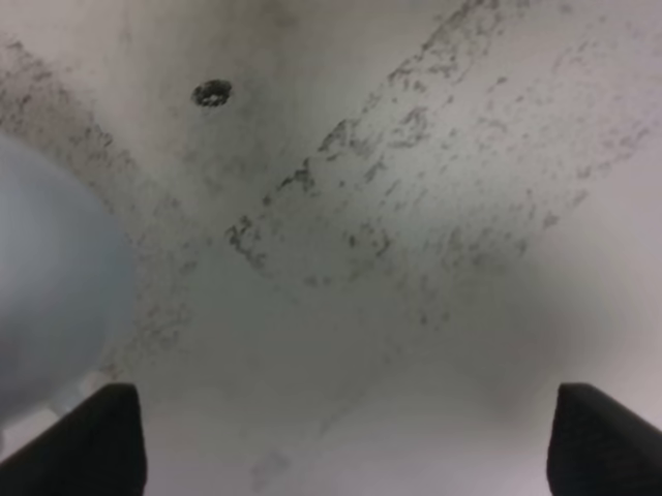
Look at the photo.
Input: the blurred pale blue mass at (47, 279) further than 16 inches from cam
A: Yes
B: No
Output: B
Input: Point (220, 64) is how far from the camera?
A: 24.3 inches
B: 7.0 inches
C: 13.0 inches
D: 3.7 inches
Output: B
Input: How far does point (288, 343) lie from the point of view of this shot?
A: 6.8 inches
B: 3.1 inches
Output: A
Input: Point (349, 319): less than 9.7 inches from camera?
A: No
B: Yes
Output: B
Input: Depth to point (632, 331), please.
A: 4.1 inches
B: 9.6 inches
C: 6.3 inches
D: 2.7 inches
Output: C
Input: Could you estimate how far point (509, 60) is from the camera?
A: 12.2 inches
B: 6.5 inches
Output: B
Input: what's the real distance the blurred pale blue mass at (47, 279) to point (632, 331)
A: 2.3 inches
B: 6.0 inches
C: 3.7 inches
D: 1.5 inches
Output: B
